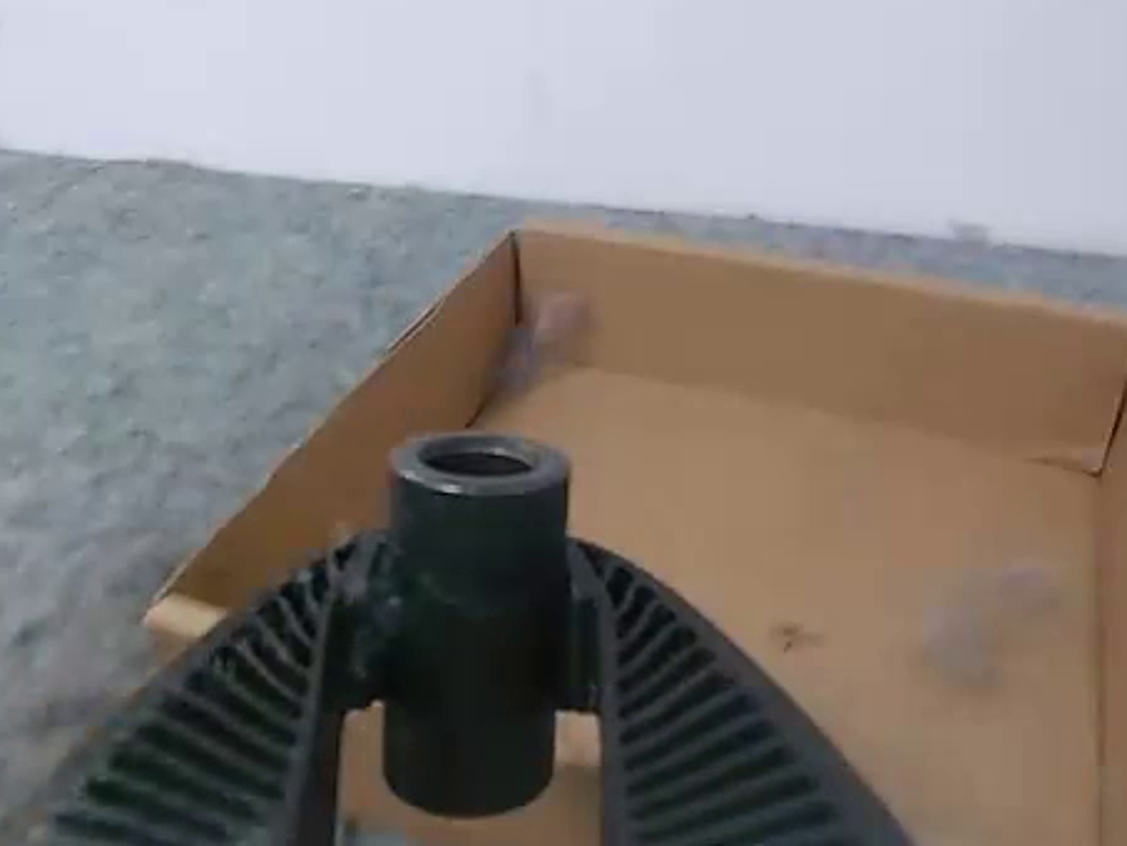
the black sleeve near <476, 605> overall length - 4 cm.
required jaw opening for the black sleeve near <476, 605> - 2 cm.
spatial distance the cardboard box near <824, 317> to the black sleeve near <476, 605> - 19 cm.
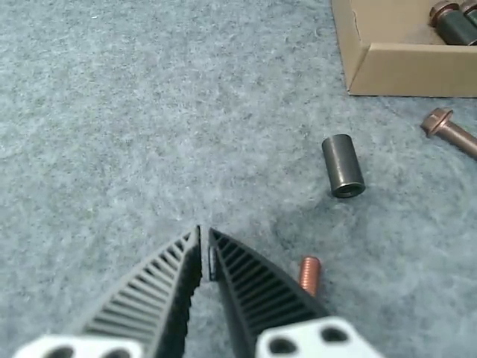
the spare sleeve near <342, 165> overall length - 3 cm.
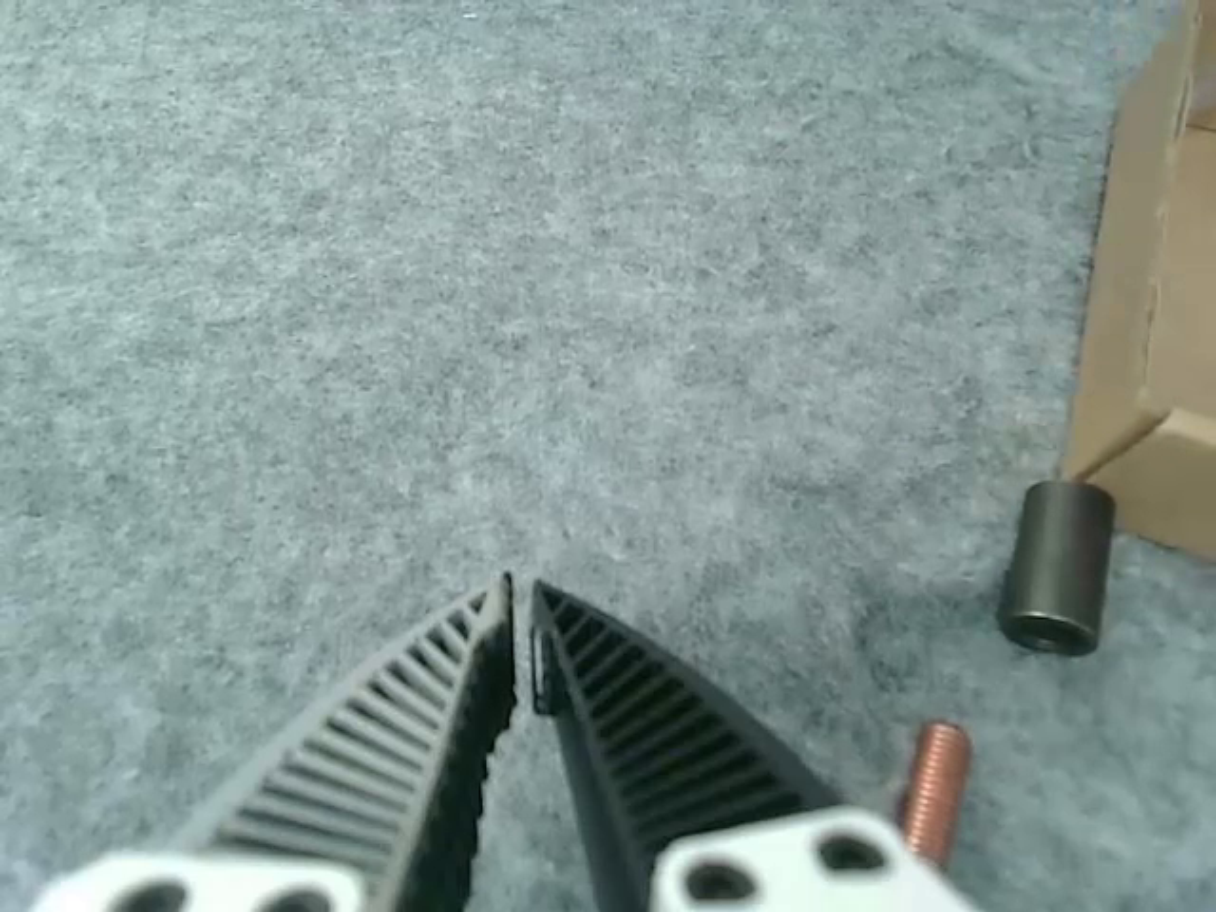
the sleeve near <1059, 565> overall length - 4 cm.
